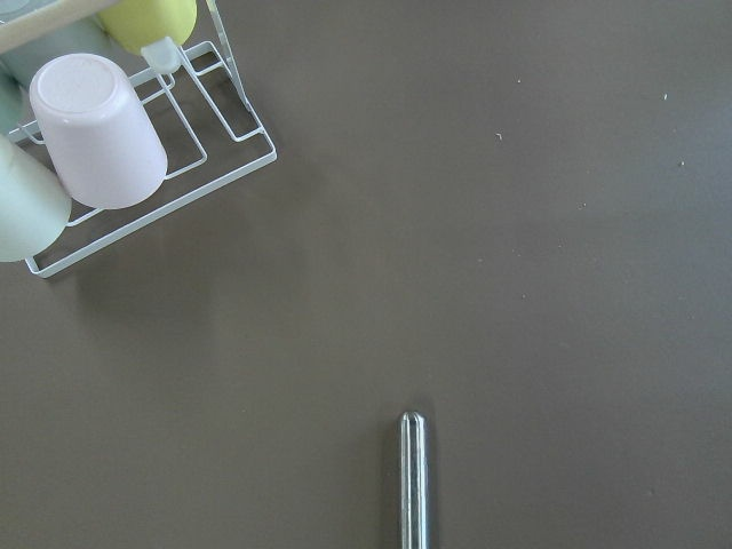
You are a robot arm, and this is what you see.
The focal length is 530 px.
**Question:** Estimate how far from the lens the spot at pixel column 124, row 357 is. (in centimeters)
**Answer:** about 43.7 cm

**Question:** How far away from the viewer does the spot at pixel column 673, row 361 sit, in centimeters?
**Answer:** about 46.1 cm

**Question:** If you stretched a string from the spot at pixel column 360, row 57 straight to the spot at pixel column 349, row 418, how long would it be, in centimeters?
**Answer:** about 33.7 cm

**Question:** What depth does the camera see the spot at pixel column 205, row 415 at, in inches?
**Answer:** about 16.9 in

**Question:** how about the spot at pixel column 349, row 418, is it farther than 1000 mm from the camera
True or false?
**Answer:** false

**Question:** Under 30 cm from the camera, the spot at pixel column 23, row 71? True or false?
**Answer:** false

